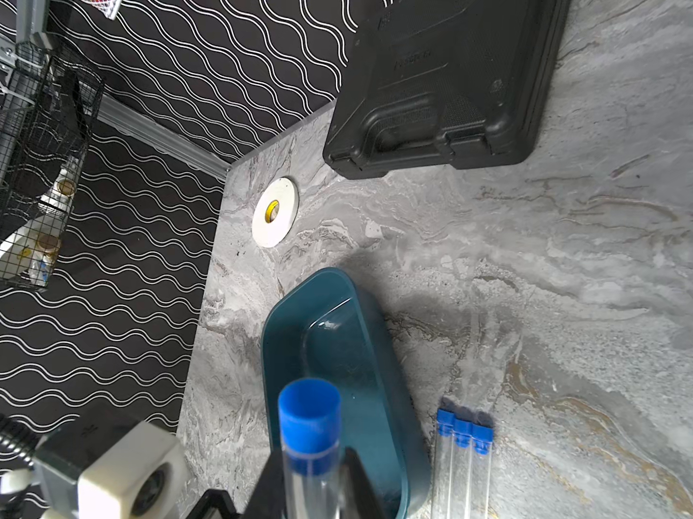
[request] If a robot wrongly reported which side of the blue cap seen at (482, 433) the test tube seen at (308, 399) is on, what did it report, left or right?
[reply] right
[request] In the camera image, which way should you not move to go from the blue cap seen at (482, 433) toward the test tube seen at (308, 399), left or right?
[reply] right
